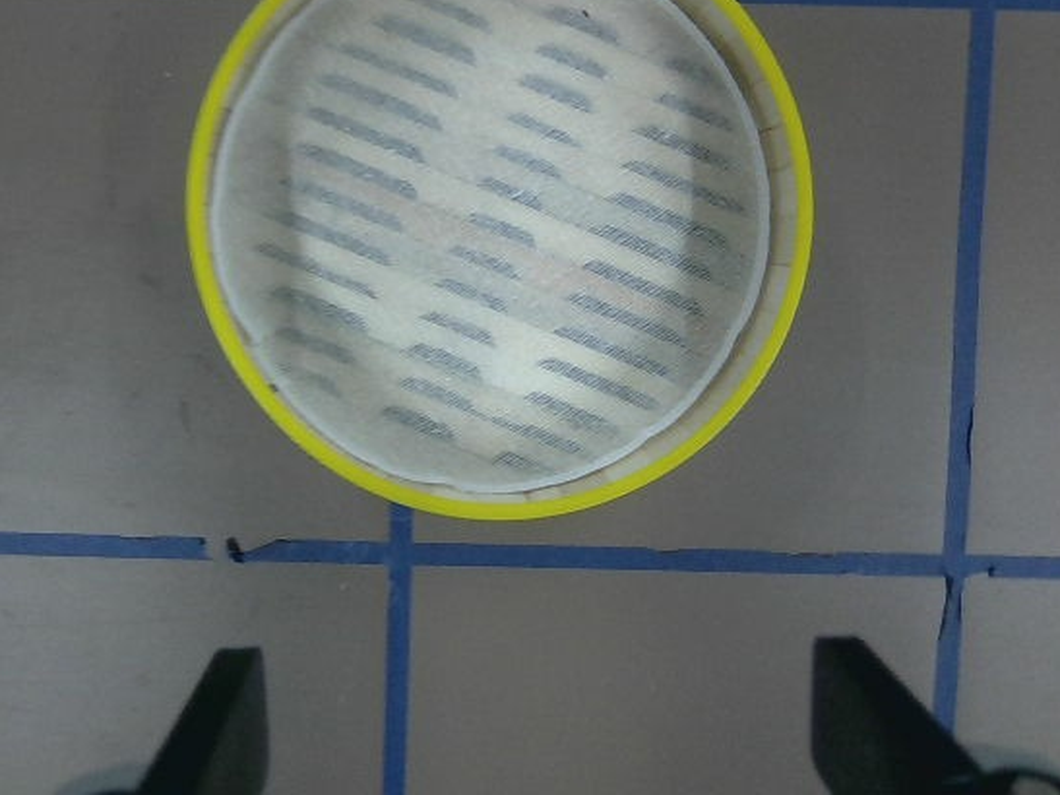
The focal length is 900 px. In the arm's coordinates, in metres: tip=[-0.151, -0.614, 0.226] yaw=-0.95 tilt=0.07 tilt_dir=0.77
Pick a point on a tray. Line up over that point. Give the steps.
Tray: pixel (500, 202)
Spot straight below the gripper: (503, 463)
Offset right in the image: about 0.001 m
Offset up in the image: about 0.103 m
Image right, in the arm's axes = (cos(yaw), sin(yaw)) = (cos(-0.95), sin(-0.95)) = (0.582, -0.813)
Image up, in the arm's axes = (-sin(yaw), cos(yaw)) = (0.813, 0.582)
Move = offset right * image right + offset up * image up = 0.001 * (0.582, -0.813) + 0.103 * (0.813, 0.582) = (0.084, 0.059) m
Goal = tip + move = (-0.151, -0.614) + (0.084, 0.059) = (-0.067, -0.555) m
Length of the move = sqrt(0.084^2 + 0.059^2) = 0.103 m
Lined up before the move (within 0.02 m)? 0.103 >= 0.02, so no
